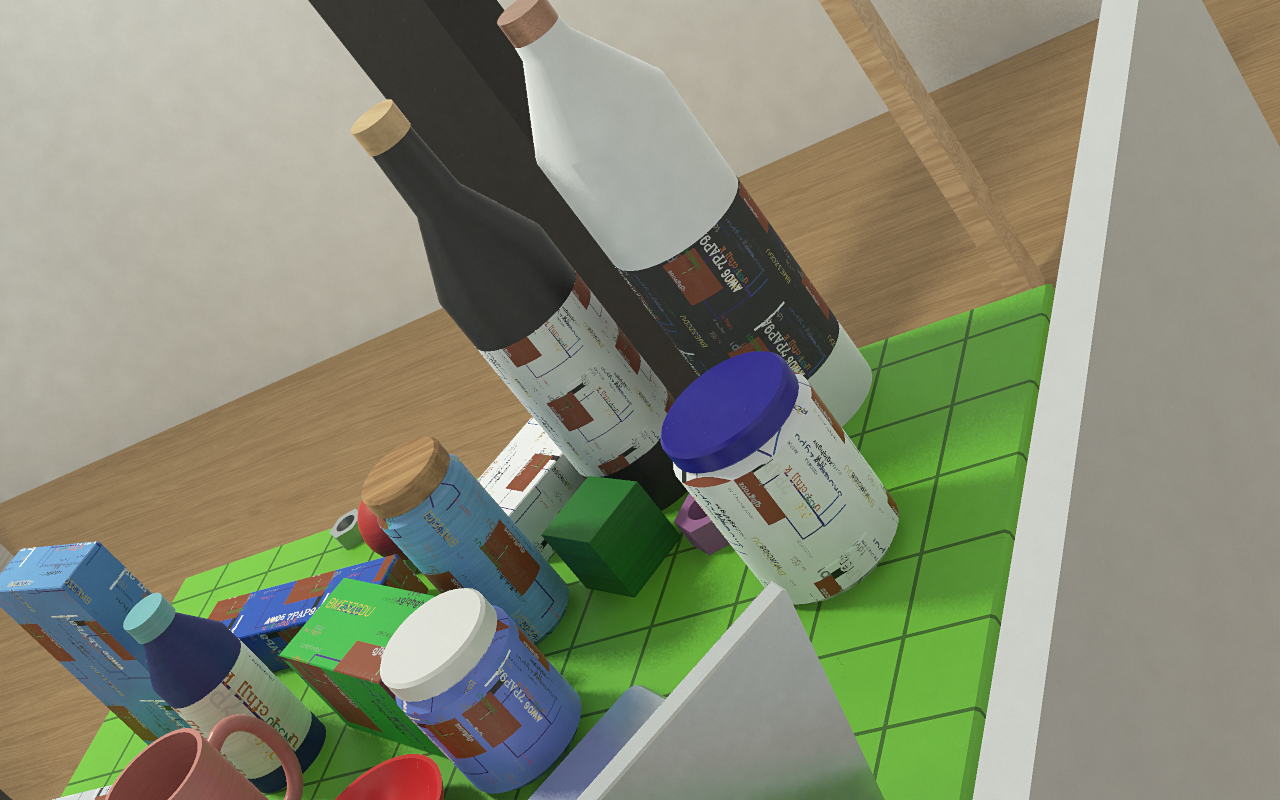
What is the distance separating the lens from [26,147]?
163.15 inches

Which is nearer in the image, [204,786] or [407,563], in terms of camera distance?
[204,786]

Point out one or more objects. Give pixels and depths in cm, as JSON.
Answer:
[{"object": "bottle", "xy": [673, 210], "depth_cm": 110.2}]

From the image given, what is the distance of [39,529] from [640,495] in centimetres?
372.2

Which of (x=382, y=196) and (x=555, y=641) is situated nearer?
(x=555, y=641)

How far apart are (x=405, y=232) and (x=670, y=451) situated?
3.107m

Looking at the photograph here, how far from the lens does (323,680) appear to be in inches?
47.40

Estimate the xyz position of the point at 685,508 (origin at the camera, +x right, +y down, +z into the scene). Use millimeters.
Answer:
(27, 65, 1177)

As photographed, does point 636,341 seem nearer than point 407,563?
No

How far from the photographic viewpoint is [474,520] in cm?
115.7

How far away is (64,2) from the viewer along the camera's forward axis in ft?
12.735

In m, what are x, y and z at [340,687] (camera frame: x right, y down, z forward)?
(-0.181, 0.173, 1.191)

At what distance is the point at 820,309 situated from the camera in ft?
3.849

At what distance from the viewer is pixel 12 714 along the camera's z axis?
3.927 metres

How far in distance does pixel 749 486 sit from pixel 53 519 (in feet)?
12.704

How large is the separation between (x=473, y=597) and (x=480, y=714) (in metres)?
0.065

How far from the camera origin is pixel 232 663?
1.217m

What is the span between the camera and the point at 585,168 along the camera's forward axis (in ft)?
3.568
